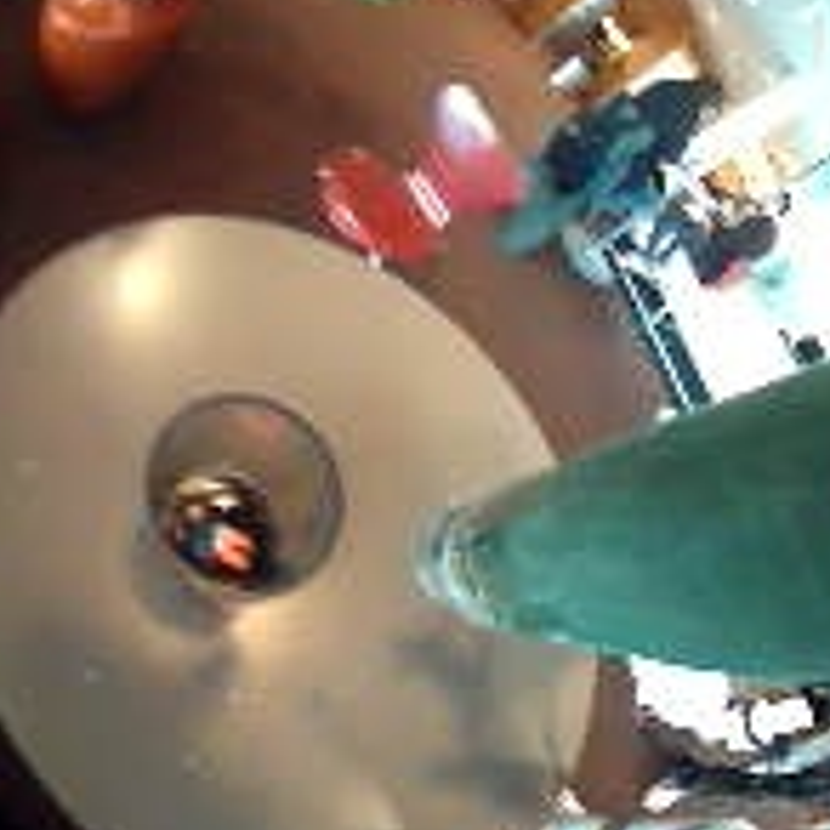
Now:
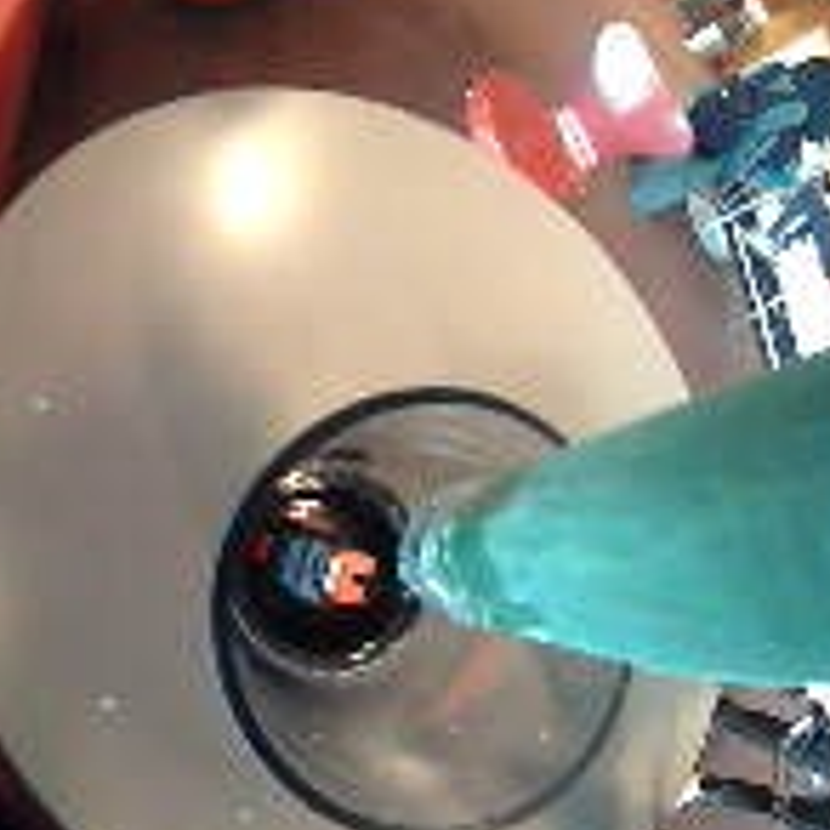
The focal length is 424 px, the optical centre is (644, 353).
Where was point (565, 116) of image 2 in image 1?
[416, 179]
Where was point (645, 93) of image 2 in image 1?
[486, 147]
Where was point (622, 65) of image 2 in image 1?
[462, 123]
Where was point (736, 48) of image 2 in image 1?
[602, 77]
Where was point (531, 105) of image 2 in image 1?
[384, 172]
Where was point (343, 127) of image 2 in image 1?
[207, 243]
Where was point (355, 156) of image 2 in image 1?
[218, 265]
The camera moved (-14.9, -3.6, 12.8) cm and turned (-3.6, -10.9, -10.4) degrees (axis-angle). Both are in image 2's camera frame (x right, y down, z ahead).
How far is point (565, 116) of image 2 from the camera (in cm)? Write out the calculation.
Match in image 1: (416, 179)
Lens distortion: too large to triangulate
Depth ≈ 129.3 cm
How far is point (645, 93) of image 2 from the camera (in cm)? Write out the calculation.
Match in image 1: (486, 147)
Lens distortion: too large to triangulate
Depth ≈ 112.8 cm
